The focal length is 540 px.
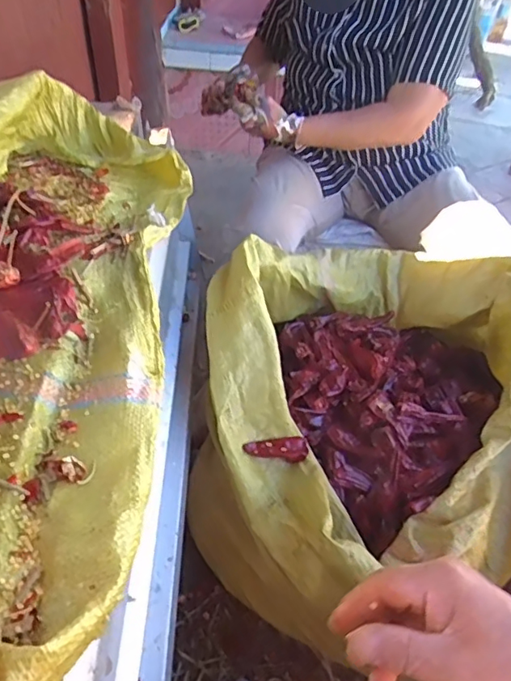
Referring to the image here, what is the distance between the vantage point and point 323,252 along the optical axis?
959 mm

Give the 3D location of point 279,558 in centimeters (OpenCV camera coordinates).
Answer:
(3.1, 28.3, 70.5)

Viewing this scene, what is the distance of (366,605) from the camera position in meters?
0.346

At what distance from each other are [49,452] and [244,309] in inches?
15.17

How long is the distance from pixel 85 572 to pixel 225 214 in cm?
141.7

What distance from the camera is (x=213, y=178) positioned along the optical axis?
1891 millimetres

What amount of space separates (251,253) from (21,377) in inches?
17.24

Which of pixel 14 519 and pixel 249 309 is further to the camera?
pixel 249 309

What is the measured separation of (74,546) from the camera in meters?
0.347

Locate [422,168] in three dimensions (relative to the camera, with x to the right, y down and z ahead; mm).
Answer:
(323, -332, 1049)

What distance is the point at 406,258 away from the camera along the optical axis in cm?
96.7

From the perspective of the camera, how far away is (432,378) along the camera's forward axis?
89.6cm

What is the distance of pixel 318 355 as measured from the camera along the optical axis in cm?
90.7

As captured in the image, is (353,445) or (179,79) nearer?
(353,445)

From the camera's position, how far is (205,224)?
5.550 feet

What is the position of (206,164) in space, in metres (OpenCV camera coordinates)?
(-0.183, -0.657, 2.028)

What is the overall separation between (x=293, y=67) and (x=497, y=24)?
183.9 cm

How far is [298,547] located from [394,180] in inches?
28.12

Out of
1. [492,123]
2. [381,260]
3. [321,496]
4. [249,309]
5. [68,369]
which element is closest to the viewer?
[68,369]

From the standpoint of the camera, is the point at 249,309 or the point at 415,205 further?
the point at 415,205

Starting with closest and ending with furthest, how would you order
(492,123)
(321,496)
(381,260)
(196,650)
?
(321,496), (196,650), (381,260), (492,123)

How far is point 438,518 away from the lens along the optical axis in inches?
27.53

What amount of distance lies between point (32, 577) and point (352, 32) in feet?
3.189
